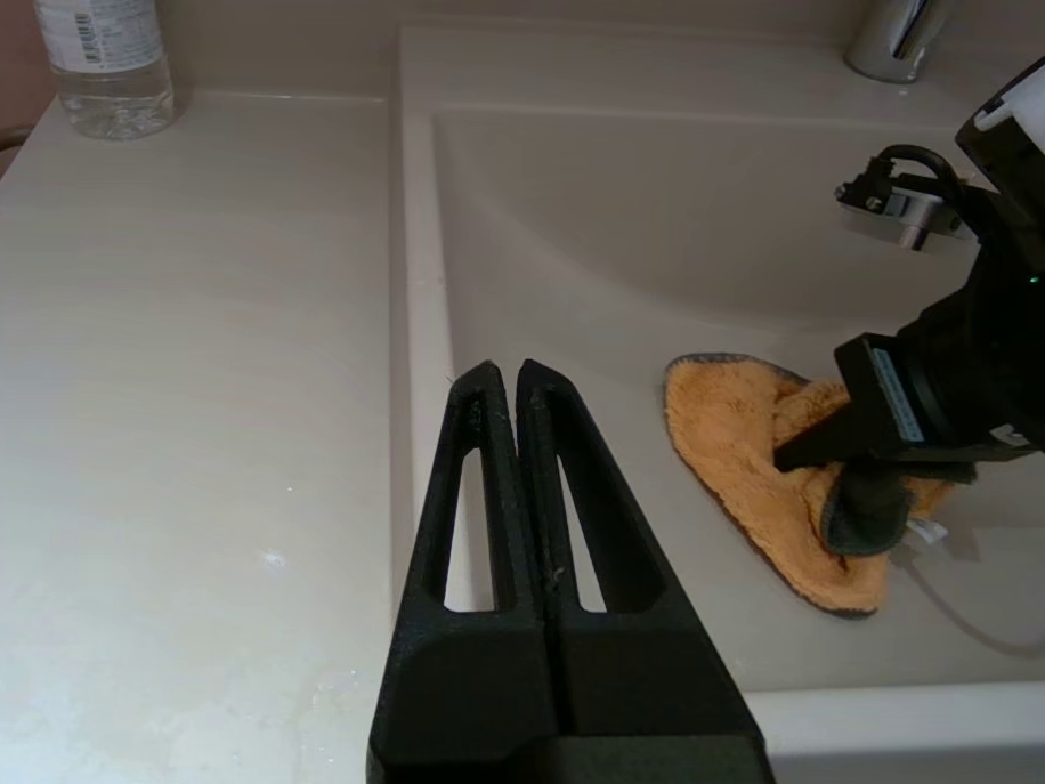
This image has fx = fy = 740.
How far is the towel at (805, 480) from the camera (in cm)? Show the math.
True size ~ 13.6 cm
Edges: (665, 392), (899, 539)
Apparent size = sqrt((899 - 665)**2 + (539 - 392)**2) = 276 px
Distance = focal length * true size / apparent size = 740 * 13.6 / 276 = 36.5 cm
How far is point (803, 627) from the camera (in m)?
0.343
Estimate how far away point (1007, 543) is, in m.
0.386
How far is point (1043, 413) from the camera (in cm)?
26.8
